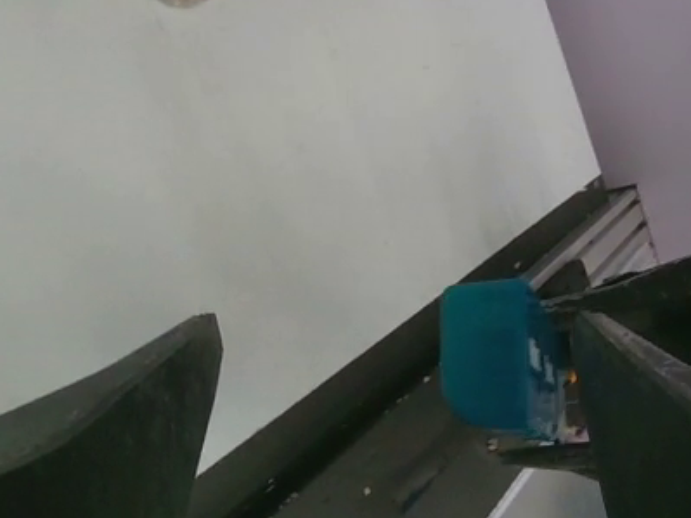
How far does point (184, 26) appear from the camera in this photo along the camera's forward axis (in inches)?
14.90

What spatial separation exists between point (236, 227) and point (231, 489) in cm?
13.8

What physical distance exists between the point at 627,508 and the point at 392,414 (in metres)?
0.332

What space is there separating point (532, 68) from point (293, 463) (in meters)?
0.474

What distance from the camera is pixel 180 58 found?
0.373 meters

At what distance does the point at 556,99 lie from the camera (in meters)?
0.700

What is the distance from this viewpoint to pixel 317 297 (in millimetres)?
417

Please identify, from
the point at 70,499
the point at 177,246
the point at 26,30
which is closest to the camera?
the point at 70,499

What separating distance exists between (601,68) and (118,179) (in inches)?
24.72

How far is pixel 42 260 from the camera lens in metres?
0.306

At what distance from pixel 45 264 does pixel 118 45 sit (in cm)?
11.9

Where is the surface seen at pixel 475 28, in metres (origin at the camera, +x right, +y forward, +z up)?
(0.118, 0.600, 0.209)

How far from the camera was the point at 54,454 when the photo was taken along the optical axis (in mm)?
91

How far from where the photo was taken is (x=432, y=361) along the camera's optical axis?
48.7 centimetres

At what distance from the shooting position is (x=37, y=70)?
1.040ft

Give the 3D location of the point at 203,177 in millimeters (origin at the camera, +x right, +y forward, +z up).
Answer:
(-76, 372, 44)

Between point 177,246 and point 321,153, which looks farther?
point 321,153

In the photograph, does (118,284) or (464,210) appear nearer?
(118,284)

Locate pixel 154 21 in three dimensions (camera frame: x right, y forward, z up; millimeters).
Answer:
(-101, 365, 127)

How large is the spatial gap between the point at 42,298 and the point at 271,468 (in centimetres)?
15.1

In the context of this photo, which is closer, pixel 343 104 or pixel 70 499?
pixel 70 499

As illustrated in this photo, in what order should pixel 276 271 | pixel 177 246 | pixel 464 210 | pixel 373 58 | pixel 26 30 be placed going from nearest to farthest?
pixel 26 30, pixel 177 246, pixel 276 271, pixel 373 58, pixel 464 210

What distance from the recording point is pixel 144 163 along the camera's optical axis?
0.348 metres
